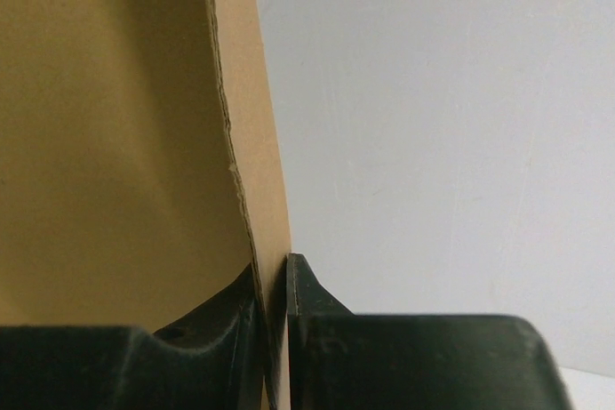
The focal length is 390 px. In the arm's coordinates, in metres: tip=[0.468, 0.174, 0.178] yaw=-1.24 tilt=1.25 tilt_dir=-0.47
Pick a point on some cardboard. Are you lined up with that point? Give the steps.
Cardboard: pixel (91, 119)
Spot straight below the gripper: (159, 244)
Gap right in the image ≈ -0.016 m
Gap up in the image ≈ 0.054 m
Image right, in the arm's axes = (cos(yaw), sin(yaw)) = (cos(-1.24), sin(-1.24)) = (0.325, -0.946)
Image up, in the arm's axes = (-sin(yaw), cos(yaw)) = (0.946, 0.325)
Move = gap right × image right + gap up × image up = -0.016 × (0.325, -0.946) + 0.054 × (0.946, 0.325) = (0.046, 0.033) m
Target = tip + move = (0.468, 0.174) + (0.046, 0.033) = (0.514, 0.207) m
Distance to move = √(0.046² + 0.033²) = 0.057 m
Lined up (within 0.02 m)? 0.057 ≥ 0.02, so no
